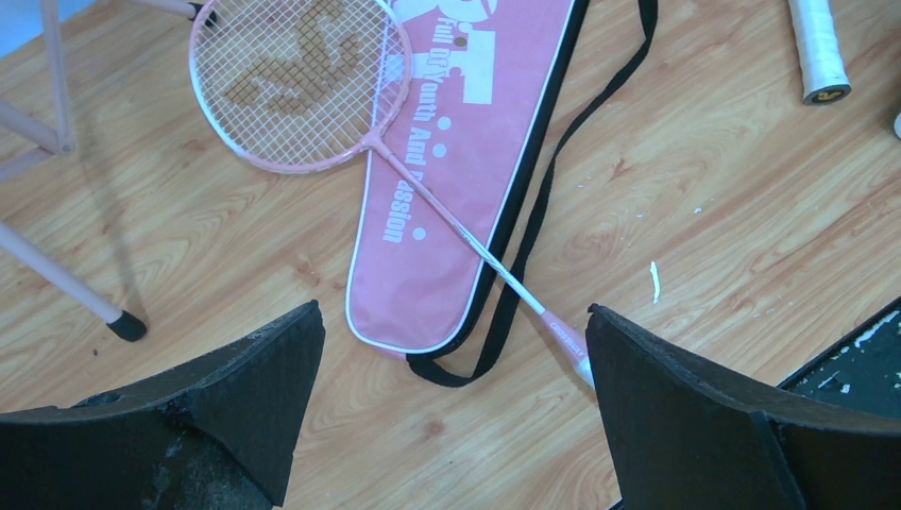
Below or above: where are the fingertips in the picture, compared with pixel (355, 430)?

Above.

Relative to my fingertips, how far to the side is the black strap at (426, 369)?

Left by 0.9 inches.

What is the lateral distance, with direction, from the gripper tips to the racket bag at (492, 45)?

Right by 1.2 inches.

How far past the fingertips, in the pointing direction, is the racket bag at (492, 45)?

Around 13.2 inches.

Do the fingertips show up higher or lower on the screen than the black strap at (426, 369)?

Higher.

